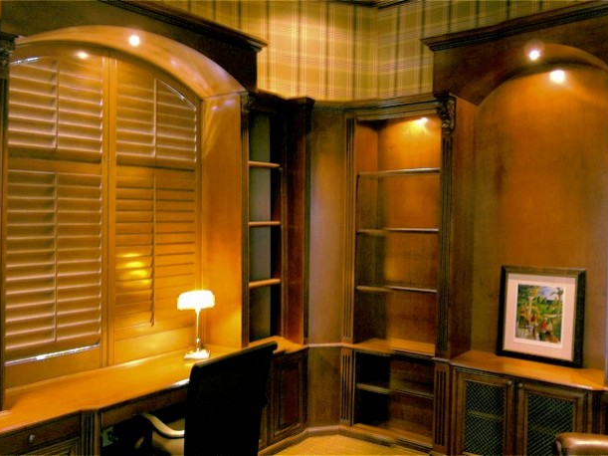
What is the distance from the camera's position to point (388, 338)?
4.26 metres

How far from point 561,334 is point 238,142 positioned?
2.50 m

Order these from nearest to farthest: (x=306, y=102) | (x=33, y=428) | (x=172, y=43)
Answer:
1. (x=33, y=428)
2. (x=172, y=43)
3. (x=306, y=102)

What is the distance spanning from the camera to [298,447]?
3.90 m

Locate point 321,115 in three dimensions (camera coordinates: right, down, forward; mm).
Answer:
(140, -863, 4092)

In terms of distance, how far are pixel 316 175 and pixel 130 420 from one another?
6.92 ft

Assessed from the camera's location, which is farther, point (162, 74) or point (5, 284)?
point (162, 74)

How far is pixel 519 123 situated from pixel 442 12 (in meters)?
1.16

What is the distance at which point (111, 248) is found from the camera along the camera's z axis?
325cm

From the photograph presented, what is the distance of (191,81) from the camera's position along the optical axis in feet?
11.9

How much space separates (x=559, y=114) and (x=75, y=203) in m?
3.11

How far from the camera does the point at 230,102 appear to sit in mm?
3672

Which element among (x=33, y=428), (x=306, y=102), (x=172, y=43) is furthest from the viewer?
(x=306, y=102)

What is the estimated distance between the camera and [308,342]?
407 centimetres

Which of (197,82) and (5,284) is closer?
(5,284)

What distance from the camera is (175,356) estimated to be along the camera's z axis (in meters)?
3.54

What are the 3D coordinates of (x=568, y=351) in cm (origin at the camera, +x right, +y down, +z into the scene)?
(173, 81, 339)

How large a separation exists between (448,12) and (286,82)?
139 centimetres

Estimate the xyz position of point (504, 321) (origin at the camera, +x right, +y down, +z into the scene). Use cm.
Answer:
(141, 65, 367)

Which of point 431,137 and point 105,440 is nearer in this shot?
point 105,440

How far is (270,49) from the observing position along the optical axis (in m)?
4.31

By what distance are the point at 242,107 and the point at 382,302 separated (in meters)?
1.89

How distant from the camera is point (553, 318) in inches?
136
